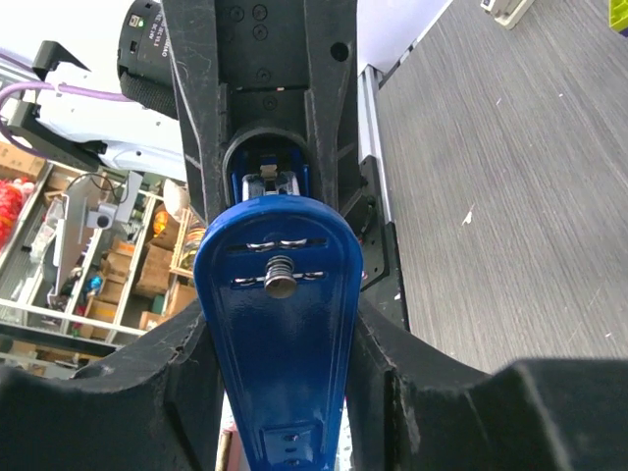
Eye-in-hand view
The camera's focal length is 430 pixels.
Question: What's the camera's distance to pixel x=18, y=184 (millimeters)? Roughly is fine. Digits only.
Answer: 3564

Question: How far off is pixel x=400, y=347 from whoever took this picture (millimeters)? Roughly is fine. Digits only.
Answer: 88

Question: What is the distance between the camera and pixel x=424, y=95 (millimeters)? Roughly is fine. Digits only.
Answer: 551

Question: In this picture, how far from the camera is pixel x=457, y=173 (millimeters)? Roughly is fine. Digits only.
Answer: 449

